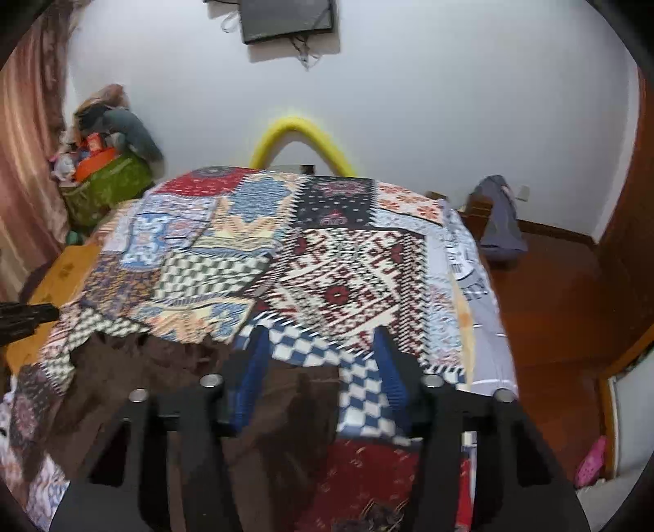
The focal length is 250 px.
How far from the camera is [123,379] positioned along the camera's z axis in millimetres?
209

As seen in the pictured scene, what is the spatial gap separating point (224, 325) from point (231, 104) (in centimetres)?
122.4

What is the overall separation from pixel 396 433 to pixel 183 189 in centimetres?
64.3

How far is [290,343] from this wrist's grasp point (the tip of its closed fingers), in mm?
117

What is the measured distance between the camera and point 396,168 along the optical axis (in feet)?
3.82

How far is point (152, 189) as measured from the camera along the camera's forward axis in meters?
0.57

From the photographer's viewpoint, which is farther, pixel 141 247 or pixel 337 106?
pixel 337 106

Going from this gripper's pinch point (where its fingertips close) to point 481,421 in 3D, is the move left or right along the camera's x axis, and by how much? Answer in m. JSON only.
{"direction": "right", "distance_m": 0.049}

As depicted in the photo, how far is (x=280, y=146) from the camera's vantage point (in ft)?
3.84

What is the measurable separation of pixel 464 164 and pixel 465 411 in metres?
1.35

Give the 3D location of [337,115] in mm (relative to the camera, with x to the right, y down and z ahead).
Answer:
(84, -726, 1015)

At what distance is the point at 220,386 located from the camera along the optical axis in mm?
70

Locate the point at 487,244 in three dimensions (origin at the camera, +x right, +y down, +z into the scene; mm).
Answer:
(718, -113, 907)

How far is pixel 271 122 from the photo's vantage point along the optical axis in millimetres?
1080

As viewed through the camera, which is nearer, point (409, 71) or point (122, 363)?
point (122, 363)

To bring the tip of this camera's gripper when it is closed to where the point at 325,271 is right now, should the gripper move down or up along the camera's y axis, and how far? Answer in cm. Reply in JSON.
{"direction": "up", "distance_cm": 3.7}

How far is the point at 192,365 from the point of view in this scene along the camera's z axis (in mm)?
228

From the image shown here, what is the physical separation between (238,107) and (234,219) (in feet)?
3.06

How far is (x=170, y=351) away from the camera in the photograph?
23.8 centimetres

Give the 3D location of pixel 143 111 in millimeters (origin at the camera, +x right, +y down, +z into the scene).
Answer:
(-1070, -970, 1013)

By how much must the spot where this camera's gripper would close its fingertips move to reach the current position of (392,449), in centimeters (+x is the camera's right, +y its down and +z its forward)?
(5.6, 10.3, 2.6)

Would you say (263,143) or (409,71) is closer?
(409,71)

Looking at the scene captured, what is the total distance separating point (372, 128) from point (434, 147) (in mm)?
319

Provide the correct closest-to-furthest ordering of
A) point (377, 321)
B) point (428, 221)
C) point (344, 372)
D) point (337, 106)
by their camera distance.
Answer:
1. point (344, 372)
2. point (377, 321)
3. point (428, 221)
4. point (337, 106)

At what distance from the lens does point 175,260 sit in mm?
404

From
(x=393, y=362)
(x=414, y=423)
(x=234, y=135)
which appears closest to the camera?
(x=414, y=423)

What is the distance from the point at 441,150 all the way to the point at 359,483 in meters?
1.31
